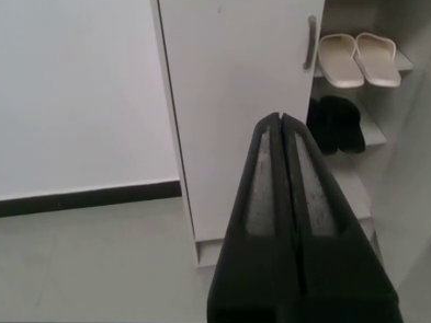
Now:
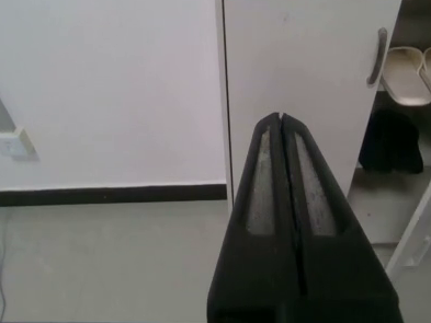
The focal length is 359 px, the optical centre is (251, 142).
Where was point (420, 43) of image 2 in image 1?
[350, 29]
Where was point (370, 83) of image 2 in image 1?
[305, 68]
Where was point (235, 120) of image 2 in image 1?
[180, 112]
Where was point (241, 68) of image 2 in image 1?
[182, 60]
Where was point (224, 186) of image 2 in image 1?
[177, 183]
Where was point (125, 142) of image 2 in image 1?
[74, 146]
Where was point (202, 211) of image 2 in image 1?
[160, 209]
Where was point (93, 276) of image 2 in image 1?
[51, 285]
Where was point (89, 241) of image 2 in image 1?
[44, 250]
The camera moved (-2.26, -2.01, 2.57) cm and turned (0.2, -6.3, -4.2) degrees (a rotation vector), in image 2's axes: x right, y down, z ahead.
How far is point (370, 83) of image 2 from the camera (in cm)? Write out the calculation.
Match in image 1: (305, 68)
Lens distortion: small
With the camera's turn undone = (305, 68) rotated by (-0.2, 6.3, 4.2) degrees = (352, 73)
Shift in x = 352 − 370 = -18 px
Pixels from centre = 352 − 251 = 101 px
Depth = (focal length × move right − pixels from centre × move ahead) / shift = (359 × (-2.26) − 101 × 2.57) / (-18) = (-811.34 − 259.57) / (-18) = -1070.91 / (-18) = 59.5 cm
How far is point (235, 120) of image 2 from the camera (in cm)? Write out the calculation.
Match in image 1: (180, 112)
Lens distortion: small
With the camera's turn undone = (180, 112) rotated by (-0.2, 6.3, 4.2) degrees = (223, 110)
Shift in x = 223 − 235 = -12 px
Pixels from centre = 223 − 251 = -28 px
Depth = (focal length × move right − pixels from centre × move ahead) / shift = (359 × (-2.26) − (-28) × 2.57) / (-12) = (-811.34 − (-71.96)) / (-12) = -739.38 / (-12) = 61.6 cm
